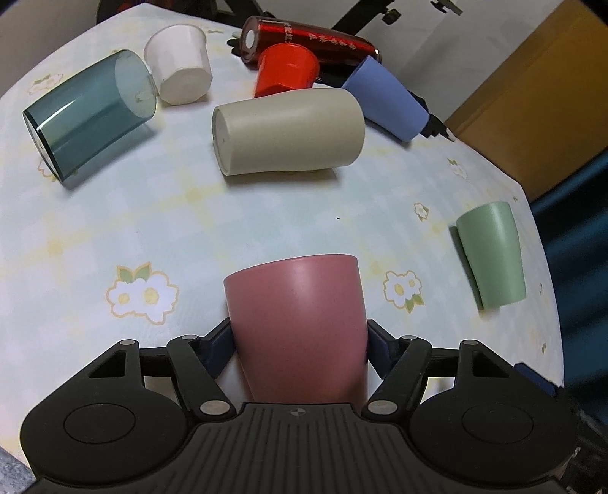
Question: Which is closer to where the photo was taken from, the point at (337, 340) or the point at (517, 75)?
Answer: the point at (337, 340)

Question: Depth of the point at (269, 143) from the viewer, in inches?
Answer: about 7.1 inches

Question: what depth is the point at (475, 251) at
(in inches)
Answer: about 9.6 inches

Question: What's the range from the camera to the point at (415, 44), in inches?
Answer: about 29.9 inches

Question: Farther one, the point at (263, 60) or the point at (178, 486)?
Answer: the point at (263, 60)

